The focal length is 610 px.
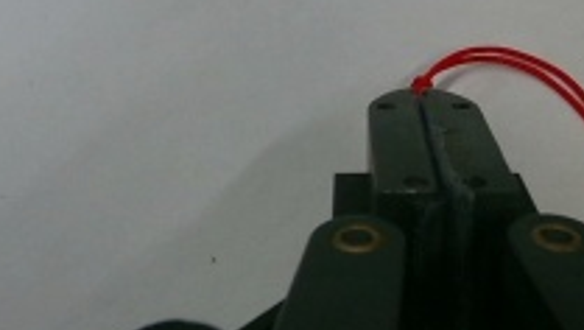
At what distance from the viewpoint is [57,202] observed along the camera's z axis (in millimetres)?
129

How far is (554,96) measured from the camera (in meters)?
0.126

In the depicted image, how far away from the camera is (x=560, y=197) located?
4.69 inches

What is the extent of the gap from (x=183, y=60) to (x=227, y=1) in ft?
0.058

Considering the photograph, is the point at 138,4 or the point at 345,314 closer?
the point at 345,314

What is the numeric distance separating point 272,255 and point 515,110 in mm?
59

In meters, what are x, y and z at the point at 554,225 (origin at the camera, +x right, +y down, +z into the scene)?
(0.032, 0.007, 0.072)

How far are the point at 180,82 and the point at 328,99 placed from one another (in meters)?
0.033

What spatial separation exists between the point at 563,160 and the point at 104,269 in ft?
0.308

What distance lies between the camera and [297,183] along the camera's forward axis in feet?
0.412

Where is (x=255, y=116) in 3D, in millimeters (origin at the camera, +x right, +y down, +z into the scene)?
(-7, -11, 131)

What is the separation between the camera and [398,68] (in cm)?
13.1

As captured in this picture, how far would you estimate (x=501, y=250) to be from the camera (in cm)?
7.6

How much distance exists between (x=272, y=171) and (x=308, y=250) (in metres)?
0.056

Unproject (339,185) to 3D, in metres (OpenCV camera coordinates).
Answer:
(0.007, 0.003, 0.090)

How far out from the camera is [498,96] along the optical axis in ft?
0.417

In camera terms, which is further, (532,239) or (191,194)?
(191,194)

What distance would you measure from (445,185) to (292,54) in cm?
6.4

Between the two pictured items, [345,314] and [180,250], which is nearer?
[345,314]

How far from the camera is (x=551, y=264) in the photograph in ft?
0.214

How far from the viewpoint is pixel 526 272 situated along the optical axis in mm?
65
